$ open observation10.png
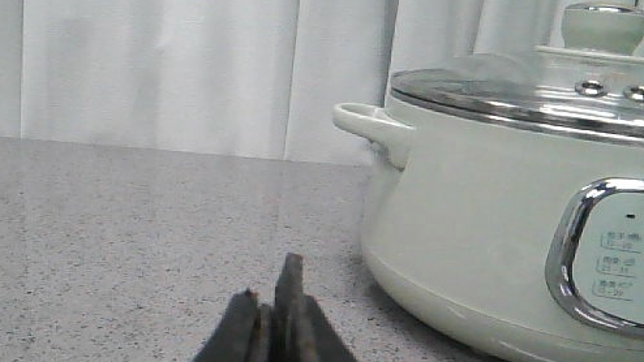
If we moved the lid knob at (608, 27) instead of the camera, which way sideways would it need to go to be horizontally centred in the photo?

left

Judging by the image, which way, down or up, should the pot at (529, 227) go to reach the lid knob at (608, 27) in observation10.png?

up

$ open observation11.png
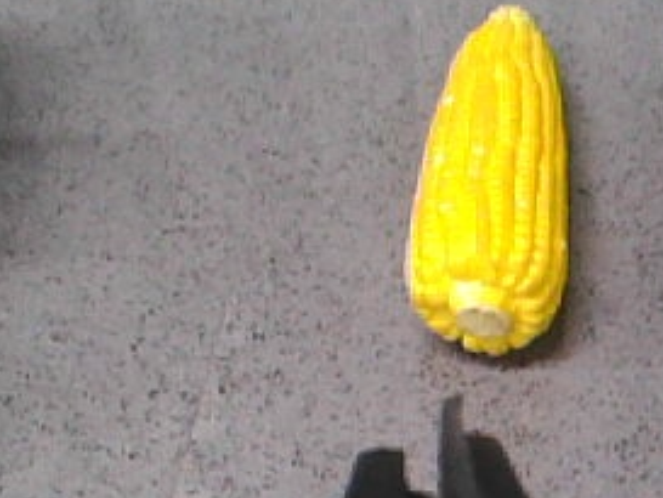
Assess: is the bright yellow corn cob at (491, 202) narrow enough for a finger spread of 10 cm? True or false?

true

